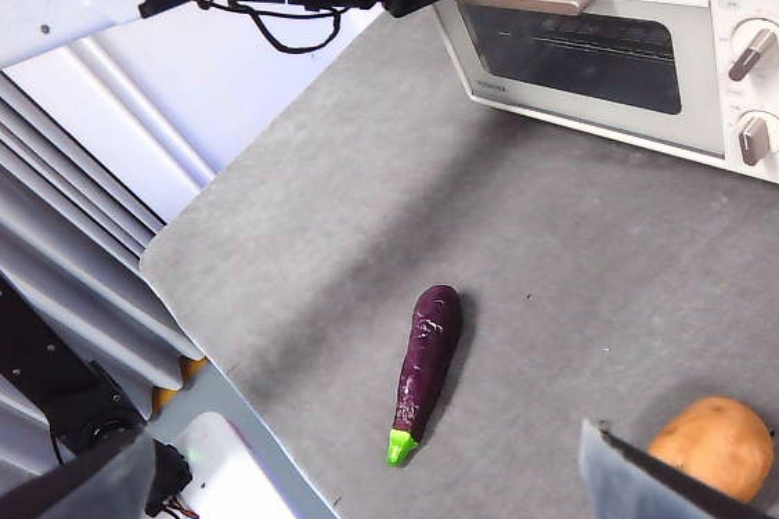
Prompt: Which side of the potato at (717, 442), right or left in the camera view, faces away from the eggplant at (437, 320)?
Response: right

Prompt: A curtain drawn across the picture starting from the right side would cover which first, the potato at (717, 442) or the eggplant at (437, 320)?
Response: the potato

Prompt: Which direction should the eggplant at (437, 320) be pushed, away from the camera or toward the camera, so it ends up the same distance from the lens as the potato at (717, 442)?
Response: toward the camera

